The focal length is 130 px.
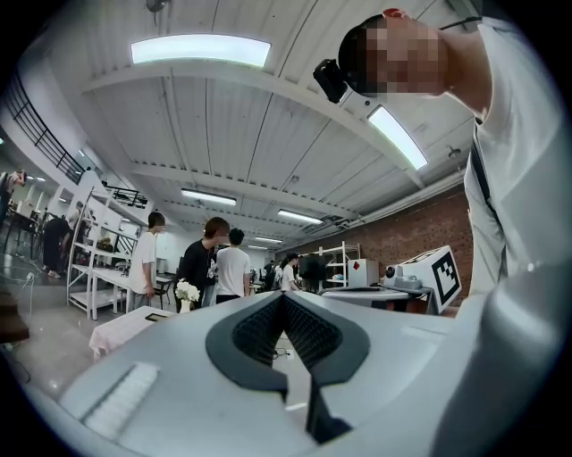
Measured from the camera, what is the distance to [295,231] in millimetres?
5170

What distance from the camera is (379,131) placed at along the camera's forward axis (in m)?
1.347

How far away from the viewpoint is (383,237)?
117.03 inches

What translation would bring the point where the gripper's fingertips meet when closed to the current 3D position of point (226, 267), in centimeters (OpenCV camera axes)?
(-71.9, 46.2, 143.6)

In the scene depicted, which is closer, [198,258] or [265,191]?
[198,258]

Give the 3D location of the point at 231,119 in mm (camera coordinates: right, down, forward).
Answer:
(-685, -1398, 1425)

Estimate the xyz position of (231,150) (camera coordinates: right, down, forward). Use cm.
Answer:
(-87.1, -123.4, 195.2)

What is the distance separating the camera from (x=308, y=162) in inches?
85.39

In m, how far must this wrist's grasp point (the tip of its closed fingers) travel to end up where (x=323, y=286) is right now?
4.524

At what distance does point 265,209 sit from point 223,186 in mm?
1595

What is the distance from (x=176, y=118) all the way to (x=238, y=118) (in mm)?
918

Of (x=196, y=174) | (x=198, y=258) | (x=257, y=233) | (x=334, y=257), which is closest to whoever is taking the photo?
(x=198, y=258)

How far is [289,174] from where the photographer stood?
2.512 metres

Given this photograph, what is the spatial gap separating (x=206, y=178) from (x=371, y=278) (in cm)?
425.0

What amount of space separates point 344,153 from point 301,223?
3.107m

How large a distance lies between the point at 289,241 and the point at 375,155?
13.775ft

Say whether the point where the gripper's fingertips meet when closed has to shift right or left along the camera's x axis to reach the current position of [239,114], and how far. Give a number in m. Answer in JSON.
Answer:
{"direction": "left", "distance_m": 0.570}

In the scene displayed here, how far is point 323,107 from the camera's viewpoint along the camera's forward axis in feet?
3.651

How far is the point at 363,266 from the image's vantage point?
2788 millimetres

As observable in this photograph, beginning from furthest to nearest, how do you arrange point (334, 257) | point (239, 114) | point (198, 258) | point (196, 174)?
point (334, 257)
point (196, 174)
point (239, 114)
point (198, 258)

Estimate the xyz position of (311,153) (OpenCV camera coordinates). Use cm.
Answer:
(43.1, -115.9, 197.1)

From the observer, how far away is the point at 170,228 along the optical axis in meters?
4.952

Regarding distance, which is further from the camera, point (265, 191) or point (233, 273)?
point (265, 191)

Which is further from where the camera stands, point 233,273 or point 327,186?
point 327,186

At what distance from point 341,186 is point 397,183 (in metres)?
1.239

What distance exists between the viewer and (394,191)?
2.568 m

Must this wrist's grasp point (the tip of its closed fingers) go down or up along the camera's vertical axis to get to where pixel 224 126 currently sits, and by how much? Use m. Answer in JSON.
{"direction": "up", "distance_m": 1.427}
